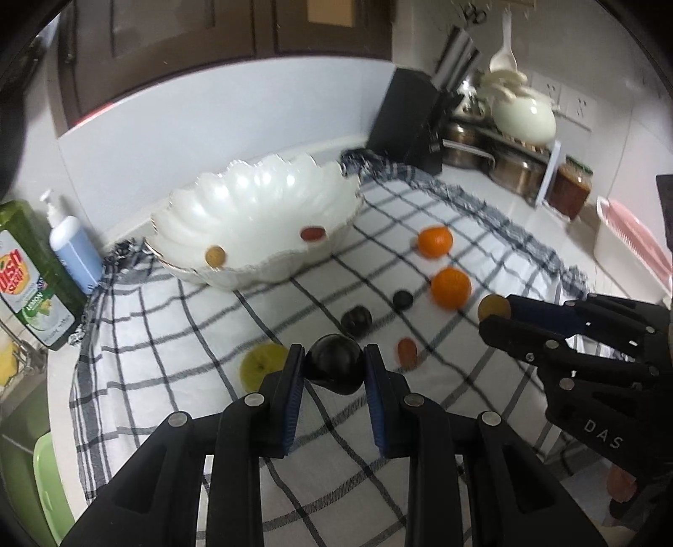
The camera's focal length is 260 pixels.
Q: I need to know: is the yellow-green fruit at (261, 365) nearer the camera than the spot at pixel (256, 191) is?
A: yes
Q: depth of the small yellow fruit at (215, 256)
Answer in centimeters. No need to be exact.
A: Measured from the camera, the small yellow fruit at (215, 256) is 28cm away.
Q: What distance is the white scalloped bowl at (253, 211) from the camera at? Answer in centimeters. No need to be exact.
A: The camera sees the white scalloped bowl at (253, 211) at a depth of 38cm.
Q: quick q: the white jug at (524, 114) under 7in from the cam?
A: no
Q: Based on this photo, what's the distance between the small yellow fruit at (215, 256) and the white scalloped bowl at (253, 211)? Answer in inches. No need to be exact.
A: The estimated distance from the white scalloped bowl at (253, 211) to the small yellow fruit at (215, 256) is 5in.
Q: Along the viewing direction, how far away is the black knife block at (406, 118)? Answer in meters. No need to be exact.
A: The range from the camera to the black knife block at (406, 118) is 0.41m.
